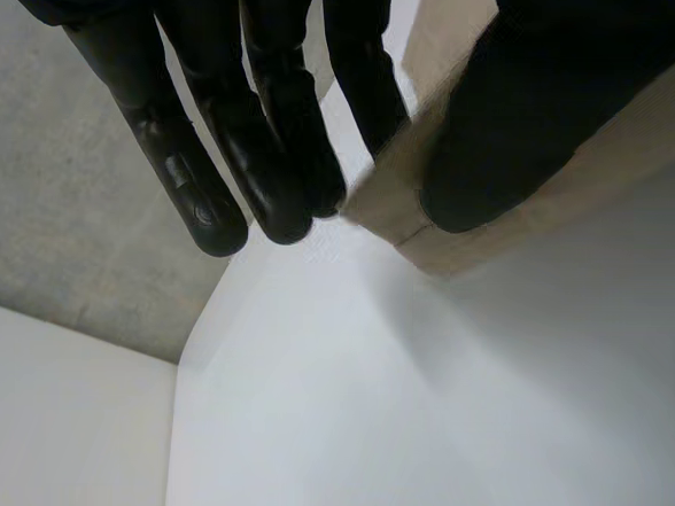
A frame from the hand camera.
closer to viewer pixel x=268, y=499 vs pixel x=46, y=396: Pixel x=268, y=499
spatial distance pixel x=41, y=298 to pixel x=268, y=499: 45.7 cm
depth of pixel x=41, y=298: 55.8 cm
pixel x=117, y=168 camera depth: 52.7 cm
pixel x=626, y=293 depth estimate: 12.9 cm
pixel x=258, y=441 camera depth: 29.3 cm
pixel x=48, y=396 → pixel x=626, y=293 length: 53.1 cm
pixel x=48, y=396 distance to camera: 46.9 cm
